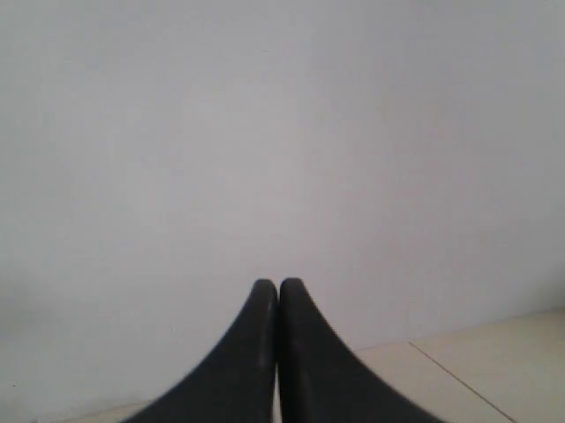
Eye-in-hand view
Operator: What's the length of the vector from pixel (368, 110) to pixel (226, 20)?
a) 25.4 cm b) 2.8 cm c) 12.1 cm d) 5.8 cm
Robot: a
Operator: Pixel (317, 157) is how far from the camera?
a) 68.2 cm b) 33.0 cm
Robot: a
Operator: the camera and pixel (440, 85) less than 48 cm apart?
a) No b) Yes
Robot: a
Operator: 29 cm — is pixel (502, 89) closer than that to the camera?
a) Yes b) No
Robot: b
